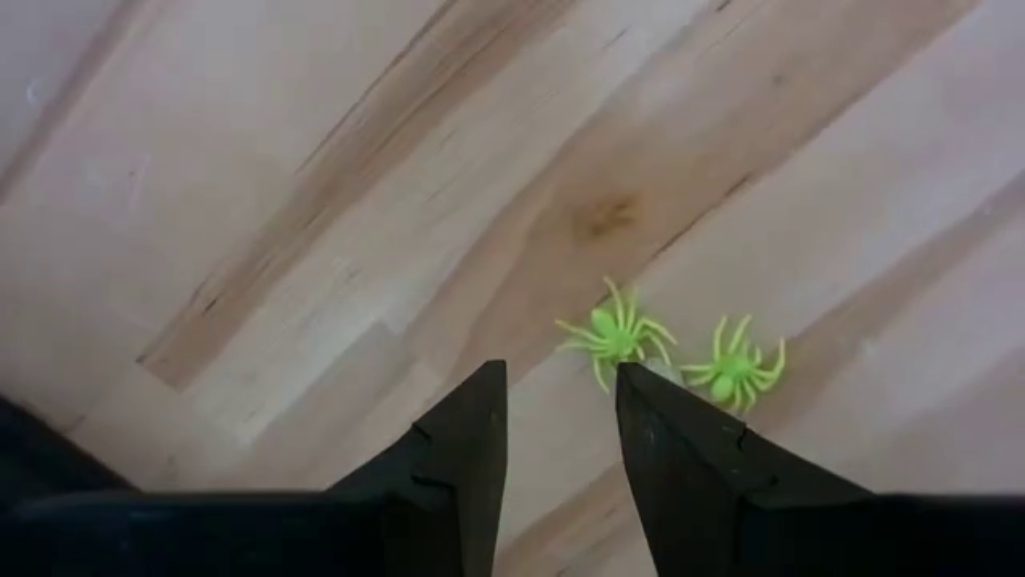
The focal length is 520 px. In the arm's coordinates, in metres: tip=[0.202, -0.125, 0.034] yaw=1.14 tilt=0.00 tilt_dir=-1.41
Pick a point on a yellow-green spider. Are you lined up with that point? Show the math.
Yellow-green spider: pixel (734, 374)
Where the gripper would land: (553, 309)
Gap right in the image: about 0.053 m
Gap up in the image: about -0.020 m
Image right, in the arm's axes = (cos(yaw), sin(yaw)) = (cos(1.14), sin(1.14)) = (0.418, 0.909)
Image up, in the arm's axes = (-sin(yaw), cos(yaw)) = (-0.909, 0.418)
Move = gap right * image right + gap up * image up = 0.053 * (0.418, 0.909) + (-0.020) * (-0.909, 0.418) = (0.040, 0.040) m
Goal = tip + move = (0.202, -0.125) + (0.040, 0.040) = (0.242, -0.085) m
Length of the move = sqrt(0.040^2 + 0.040^2) = 0.057 m
Lined up (within 0.02 m)? 0.057 >= 0.02, so no
